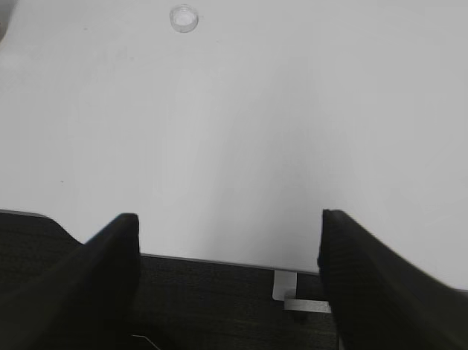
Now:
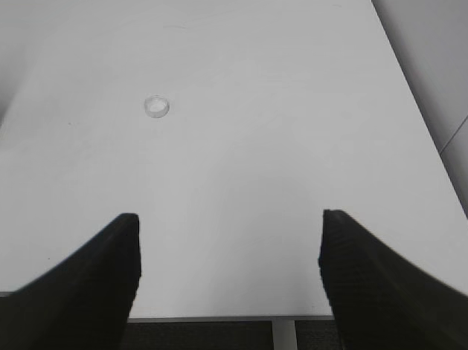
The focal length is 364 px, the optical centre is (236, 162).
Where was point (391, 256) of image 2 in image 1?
on the gripper
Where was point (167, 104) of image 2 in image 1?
[196, 16]
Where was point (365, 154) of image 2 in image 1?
[418, 104]
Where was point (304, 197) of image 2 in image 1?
[339, 147]
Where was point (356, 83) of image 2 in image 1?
[422, 13]
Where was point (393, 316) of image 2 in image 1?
on the gripper
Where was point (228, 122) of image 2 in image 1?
[264, 47]
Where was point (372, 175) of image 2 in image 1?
[421, 130]
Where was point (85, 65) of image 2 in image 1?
out of view
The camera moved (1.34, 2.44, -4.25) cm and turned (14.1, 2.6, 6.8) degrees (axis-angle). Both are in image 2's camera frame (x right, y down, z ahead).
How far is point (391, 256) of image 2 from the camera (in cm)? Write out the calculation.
In image 1: it moves with the camera, so can't triangulate
Estimated depth ≈ 8.9 cm
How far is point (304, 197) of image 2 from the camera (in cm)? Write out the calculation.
In image 1: (339, 147)
Lens distortion: small
With the camera's turn undone = (339, 147) rotated by (-14.1, -2.6, -6.8) degrees = (326, 226)
Parallax in y = 226 - 197 = 29 px
Pixels from centre = 226 - 162 = 64 px
Depth = (focal length × move down - pixels from centre × move ahead) / parallax = (364 × 2.44 - 64 × (-4.25)) / 29 = (888.16 - (-272)) / 29 = 1160.16 / 29 = 40.0 cm
